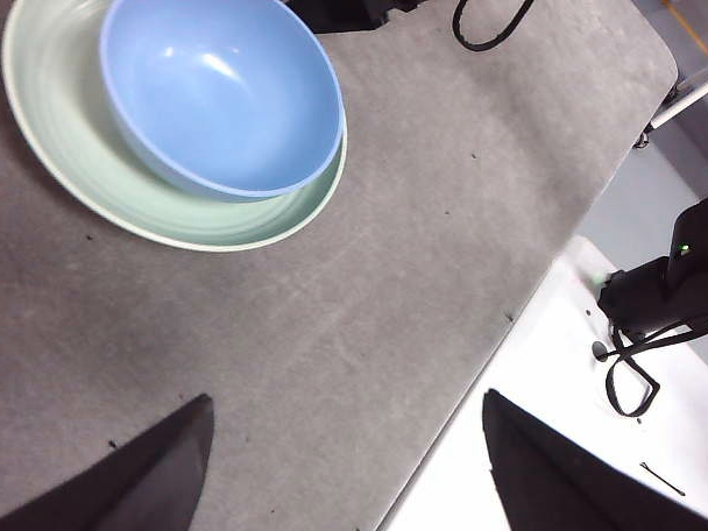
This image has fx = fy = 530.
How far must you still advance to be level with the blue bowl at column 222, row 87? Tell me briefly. Around 0.313m to go.
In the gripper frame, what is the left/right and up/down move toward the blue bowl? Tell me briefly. Shift it 0.095m to the left and 0.067m up.
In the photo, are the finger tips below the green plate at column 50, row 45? Yes.
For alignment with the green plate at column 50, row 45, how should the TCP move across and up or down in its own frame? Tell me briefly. Move the gripper 0.182m to the left and 0.092m up.
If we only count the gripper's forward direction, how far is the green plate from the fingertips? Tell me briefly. Roughly 0.245m ahead of the tips.
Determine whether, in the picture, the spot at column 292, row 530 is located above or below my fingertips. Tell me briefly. In the picture, the spot at column 292, row 530 is below the fingertips.
